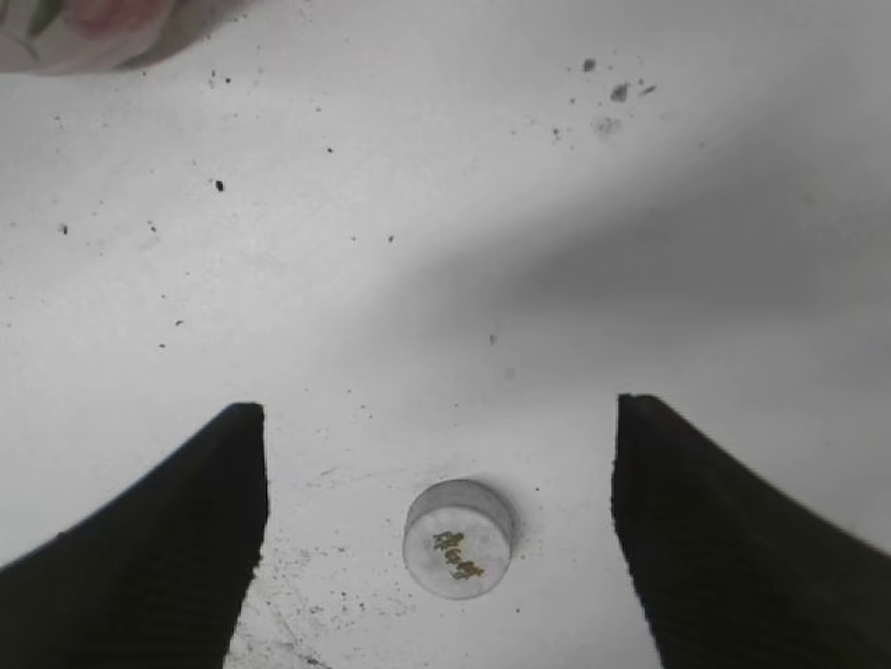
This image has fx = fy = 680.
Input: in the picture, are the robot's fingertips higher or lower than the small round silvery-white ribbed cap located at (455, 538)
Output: In the picture, the robot's fingertips appear higher than the small round silvery-white ribbed cap located at (455, 538).
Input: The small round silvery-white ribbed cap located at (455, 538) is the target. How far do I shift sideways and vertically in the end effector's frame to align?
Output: Move the gripper 0.4 centimeters right and 5.5 centimeters down.
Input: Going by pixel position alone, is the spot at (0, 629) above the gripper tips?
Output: No.
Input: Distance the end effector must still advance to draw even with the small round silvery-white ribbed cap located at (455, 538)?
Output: Around 3.8 centimeters forward.
